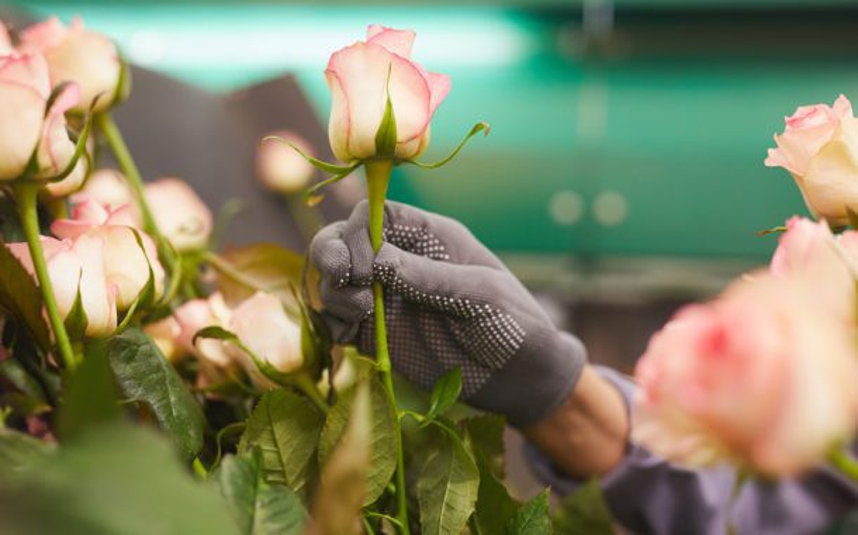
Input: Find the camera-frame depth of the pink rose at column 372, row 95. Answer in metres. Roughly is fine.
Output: 0.51
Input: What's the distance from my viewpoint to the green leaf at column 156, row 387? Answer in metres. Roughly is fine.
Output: 0.54
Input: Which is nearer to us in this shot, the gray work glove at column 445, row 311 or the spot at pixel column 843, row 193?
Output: spot at pixel column 843, row 193
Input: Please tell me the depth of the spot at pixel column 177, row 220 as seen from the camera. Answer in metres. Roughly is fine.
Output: 0.73
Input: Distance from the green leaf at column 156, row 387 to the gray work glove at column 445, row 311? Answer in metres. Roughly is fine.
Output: 0.14
